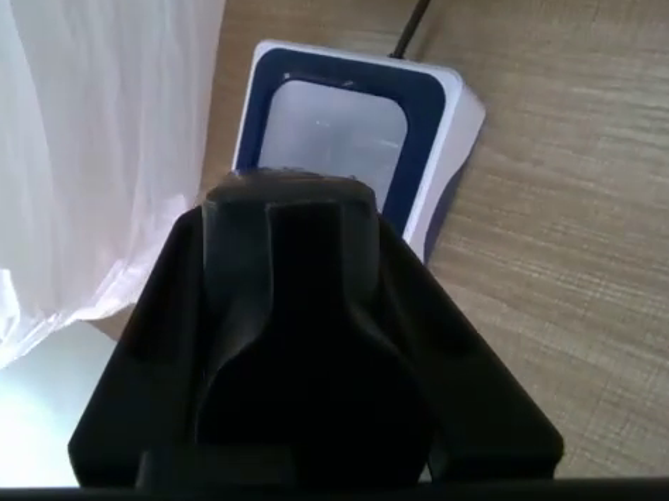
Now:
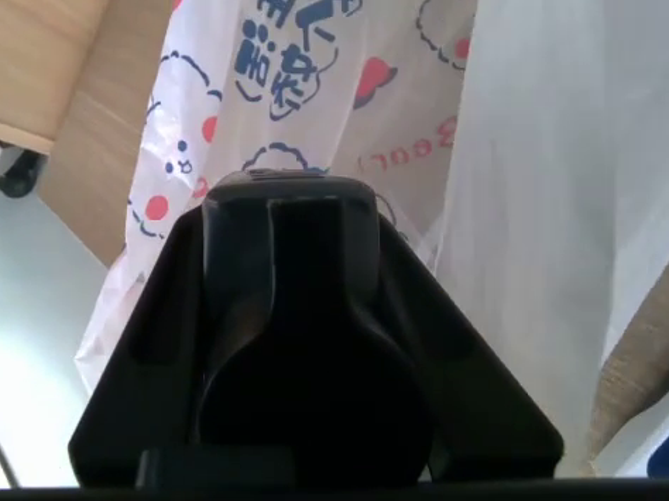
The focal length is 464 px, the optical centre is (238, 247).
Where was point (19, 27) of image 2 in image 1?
out of view
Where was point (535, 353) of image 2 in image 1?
[69, 140]
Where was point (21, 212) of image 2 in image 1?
out of view
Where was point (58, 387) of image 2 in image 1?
[17, 395]
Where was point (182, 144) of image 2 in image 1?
out of view
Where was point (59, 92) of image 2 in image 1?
out of view
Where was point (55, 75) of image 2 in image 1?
out of view
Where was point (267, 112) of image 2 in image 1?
out of view
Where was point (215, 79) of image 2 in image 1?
out of view
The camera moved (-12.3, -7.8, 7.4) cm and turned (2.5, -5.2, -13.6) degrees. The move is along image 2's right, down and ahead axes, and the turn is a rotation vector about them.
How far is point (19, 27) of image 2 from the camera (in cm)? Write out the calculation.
Match in image 1: out of view, so can't triangulate
Depth by eye ≈ 47.2 cm
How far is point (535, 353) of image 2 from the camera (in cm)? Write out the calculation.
Match in image 1: (69, 140)
Lens distortion: small
Without the rotation = (69, 140) rotated by (-2.5, 5.2, 13.6) degrees = (143, 133)
Disparity in x = 143 − 535 = -392 px
Pixels from centre = 143 − 238 = -95 px
Depth = (focal length × move right − pixels from centre × move ahead) ÷ disparity = (464 × (-12.3) − (-95) × 7.4) ÷ (-392) = (-5707.2 − (-703)) ÷ (-392) = -5004.2 ÷ (-392) = 12.8 cm
